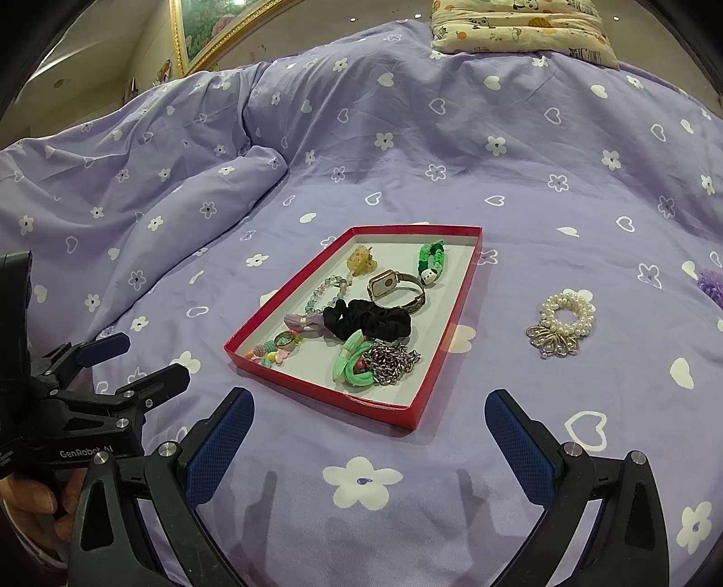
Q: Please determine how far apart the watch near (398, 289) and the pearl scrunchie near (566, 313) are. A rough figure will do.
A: about 19 cm
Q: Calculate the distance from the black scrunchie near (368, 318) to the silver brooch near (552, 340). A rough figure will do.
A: about 17 cm
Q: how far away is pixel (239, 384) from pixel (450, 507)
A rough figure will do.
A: about 21 cm
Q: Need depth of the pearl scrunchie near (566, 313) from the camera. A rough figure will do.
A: about 22 cm
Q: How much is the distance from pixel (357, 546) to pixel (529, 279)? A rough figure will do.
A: about 30 cm
